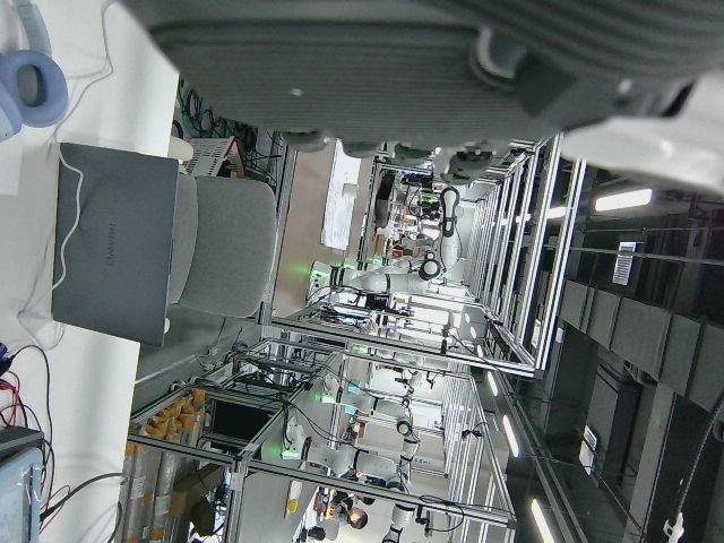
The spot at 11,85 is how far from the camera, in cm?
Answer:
about 73.0 cm
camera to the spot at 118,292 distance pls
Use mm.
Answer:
about 890 mm
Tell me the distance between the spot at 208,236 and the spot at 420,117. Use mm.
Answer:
about 1209 mm
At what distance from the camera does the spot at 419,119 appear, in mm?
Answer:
about 109 mm
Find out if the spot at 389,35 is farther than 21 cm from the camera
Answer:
no
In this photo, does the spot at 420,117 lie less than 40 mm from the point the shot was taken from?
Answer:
no
